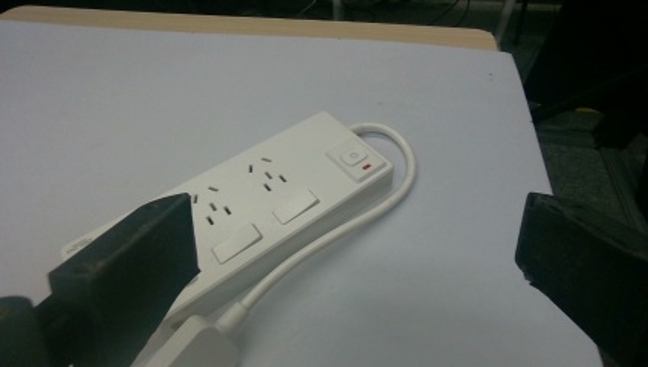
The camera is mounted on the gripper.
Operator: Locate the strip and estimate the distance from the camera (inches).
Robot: (283, 190), 9.1 inches
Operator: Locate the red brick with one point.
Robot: I can't find the red brick in this picture.
